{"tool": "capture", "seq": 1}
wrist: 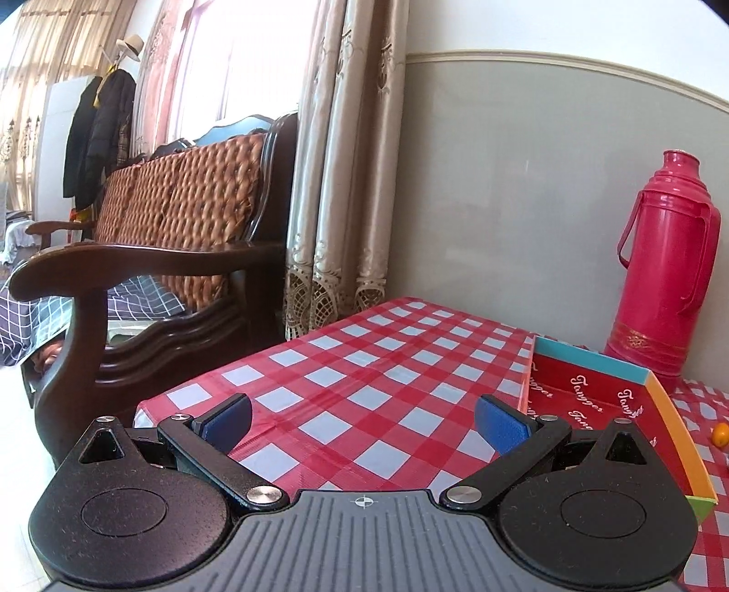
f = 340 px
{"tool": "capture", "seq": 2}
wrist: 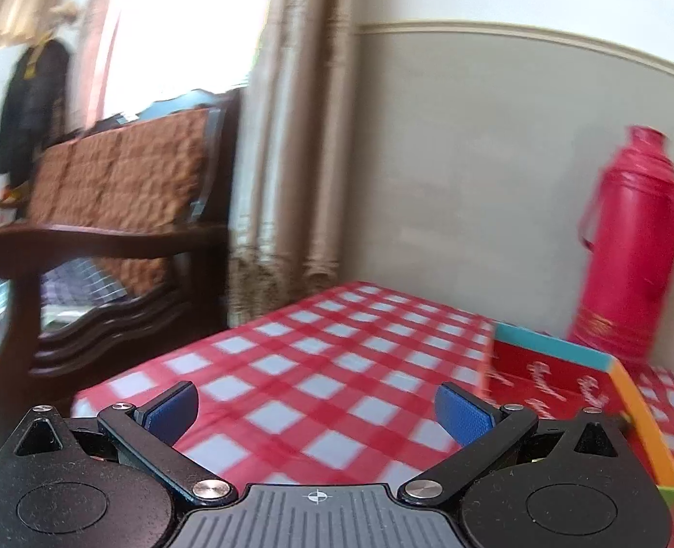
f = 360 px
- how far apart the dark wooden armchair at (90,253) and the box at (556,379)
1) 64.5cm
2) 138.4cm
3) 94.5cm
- 1
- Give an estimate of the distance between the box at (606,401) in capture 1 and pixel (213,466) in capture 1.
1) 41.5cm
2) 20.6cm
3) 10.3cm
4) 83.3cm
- 1
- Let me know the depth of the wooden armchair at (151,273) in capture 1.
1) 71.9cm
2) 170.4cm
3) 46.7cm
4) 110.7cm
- 3
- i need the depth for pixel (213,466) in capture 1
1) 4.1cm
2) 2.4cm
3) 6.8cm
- 3
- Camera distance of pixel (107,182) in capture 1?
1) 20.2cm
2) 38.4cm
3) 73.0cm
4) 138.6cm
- 4
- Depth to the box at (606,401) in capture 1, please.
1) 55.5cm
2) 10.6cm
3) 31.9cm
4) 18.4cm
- 3
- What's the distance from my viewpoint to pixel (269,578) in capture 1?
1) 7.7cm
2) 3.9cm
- 2
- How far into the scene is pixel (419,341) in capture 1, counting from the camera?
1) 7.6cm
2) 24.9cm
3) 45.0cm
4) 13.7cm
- 3
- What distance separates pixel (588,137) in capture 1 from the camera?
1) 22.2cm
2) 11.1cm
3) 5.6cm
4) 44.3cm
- 4
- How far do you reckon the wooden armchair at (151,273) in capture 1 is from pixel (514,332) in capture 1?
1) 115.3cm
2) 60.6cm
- 2
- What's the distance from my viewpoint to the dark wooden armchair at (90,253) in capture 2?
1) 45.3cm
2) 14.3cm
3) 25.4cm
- 1
